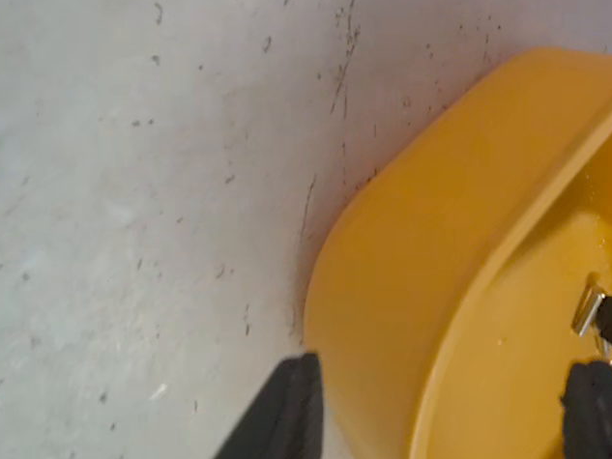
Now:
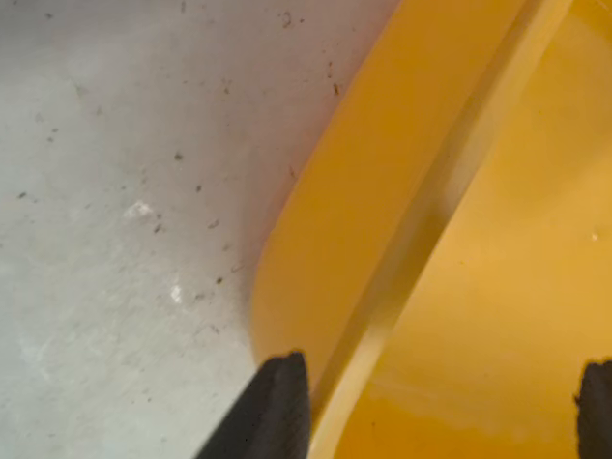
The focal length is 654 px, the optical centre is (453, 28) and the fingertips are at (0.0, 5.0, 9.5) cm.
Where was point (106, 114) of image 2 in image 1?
[50, 363]
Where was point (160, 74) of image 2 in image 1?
[106, 324]
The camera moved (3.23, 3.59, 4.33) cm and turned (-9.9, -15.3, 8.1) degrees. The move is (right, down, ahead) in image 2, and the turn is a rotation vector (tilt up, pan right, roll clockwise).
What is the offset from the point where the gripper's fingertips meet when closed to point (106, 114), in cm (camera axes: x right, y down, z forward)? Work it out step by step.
Match in image 1: (50, 363)
Lens distortion: small
Corrected for the turn = (50, 363) rotated by (9.9, 15.3, -8.1) degrees = (313, 237)
Parallax in x = 313 − 106 = 207 px
Pixels from centre = 313 − 453 = -140 px
Depth = (focal length × move right − pixels from centre × move ahead) ÷ parallax = (654 × 3.23 − (-140) × 4.33) ÷ 207 = (2112.42 − (-606.2)) ÷ 207 = 2718.62 ÷ 207 = 13.1 cm
Right of the camera = (x − centre x) × depth ÷ focal length = (106 − 453) × 13.1 ÷ 654 = -7.0 cm
Down from the camera = (y − centre y) × depth ÷ focal length = (114 − 28) × 13.1 ÷ 654 = 1.7 cm
Offset = (right, down, depth) − fingertips = (-7.0, 1.7, 13.1) − (0.0, 5.0, 9.5) = (-7.0, -3.3, 3.6) cm
If I closed now, would that point be between the fingertips? no
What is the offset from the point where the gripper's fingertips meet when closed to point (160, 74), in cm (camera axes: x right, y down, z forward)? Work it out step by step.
Match in image 1: (106, 324)
Lens distortion: small
Corrected for the turn = (106, 324) rotated by (9.9, 15.3, -8.1) degrees = (350, 205)
Parallax in x = 350 − 160 = 190 px
Pixels from centre = 350 − 453 = -103 px
Depth = (focal length × move right − pixels from centre × move ahead) ÷ parallax = (654 × 3.23 − (-103) × 4.33) ÷ 190 = (2112.42 − (-445.99)) ÷ 190 = 2558.41 ÷ 190 = 13.5 cm
Right of the camera = (x − centre x) × depth ÷ focal length = (160 − 453) × 13.5 ÷ 654 = -6.0 cm
Down from the camera = (y − centre y) × depth ÷ focal length = (74 − 28) × 13.5 ÷ 654 = 0.9 cm
Offset = (right, down, depth) − fingertips = (-6.0, 0.9, 13.5) − (0.0, 5.0, 9.5) = (-6.0, -4.1, 4.0) cm
If I closed now, would that point be between the fingertips? no
